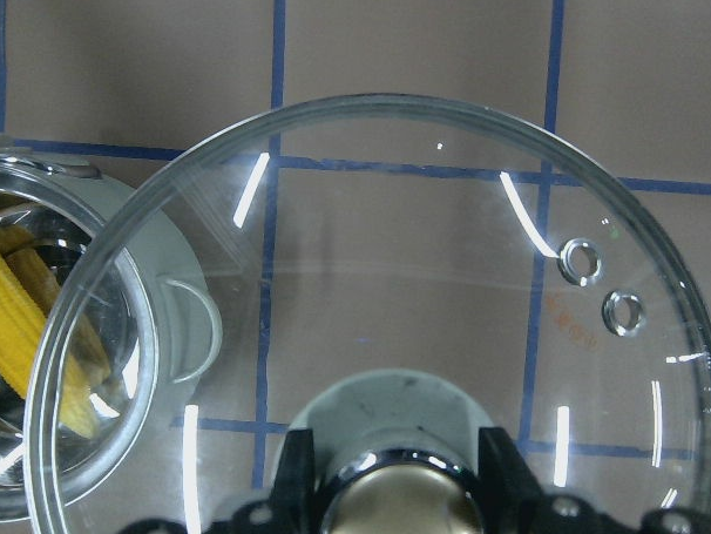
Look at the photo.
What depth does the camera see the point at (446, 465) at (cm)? 13.4 cm
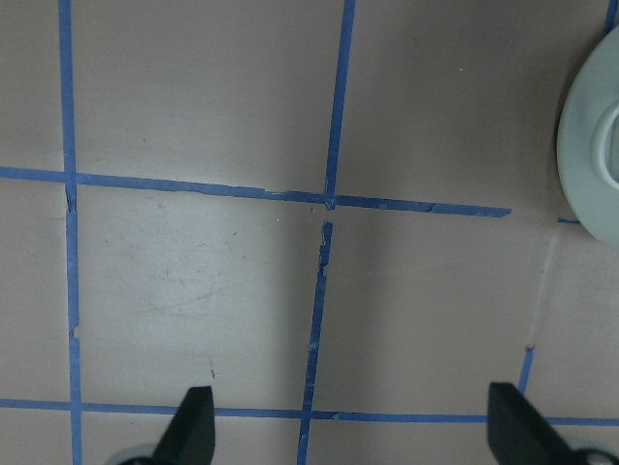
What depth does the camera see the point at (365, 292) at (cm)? 45.8 cm
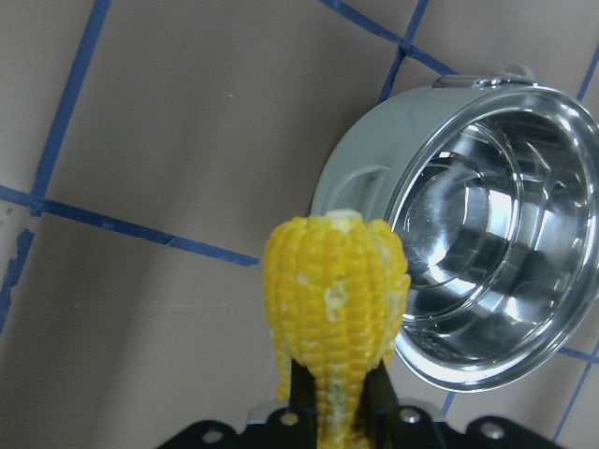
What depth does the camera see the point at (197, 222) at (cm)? 37.1 cm
